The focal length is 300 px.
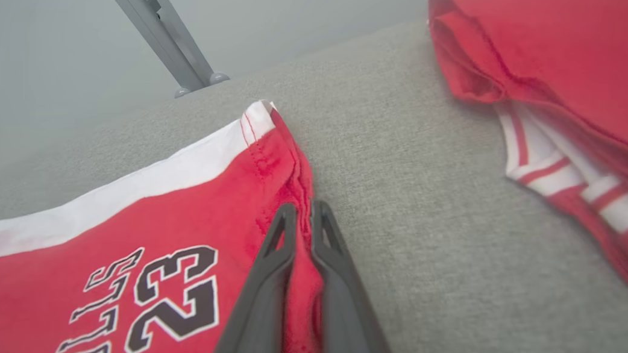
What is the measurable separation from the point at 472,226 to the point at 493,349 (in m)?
0.04

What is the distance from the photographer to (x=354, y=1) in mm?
459

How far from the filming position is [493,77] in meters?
0.14

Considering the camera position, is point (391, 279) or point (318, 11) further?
point (318, 11)

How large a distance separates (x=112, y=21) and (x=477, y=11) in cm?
54.3

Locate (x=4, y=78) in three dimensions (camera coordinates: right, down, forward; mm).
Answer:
(-588, -186, 504)

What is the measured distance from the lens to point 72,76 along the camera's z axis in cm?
52.0

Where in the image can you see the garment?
(95, 259)

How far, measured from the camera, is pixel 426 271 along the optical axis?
110 millimetres

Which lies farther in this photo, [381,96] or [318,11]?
[318,11]

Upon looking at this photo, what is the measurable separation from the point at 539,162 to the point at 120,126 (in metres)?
0.29

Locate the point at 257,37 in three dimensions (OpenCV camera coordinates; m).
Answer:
(-0.098, -0.244, 0.503)

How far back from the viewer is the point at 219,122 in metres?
0.21

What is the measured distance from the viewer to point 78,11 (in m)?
0.43

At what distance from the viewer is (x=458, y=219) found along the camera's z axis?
0.391 ft

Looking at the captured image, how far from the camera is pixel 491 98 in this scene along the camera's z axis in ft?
0.45

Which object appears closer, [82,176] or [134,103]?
[82,176]

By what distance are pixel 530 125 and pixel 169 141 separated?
0.21m
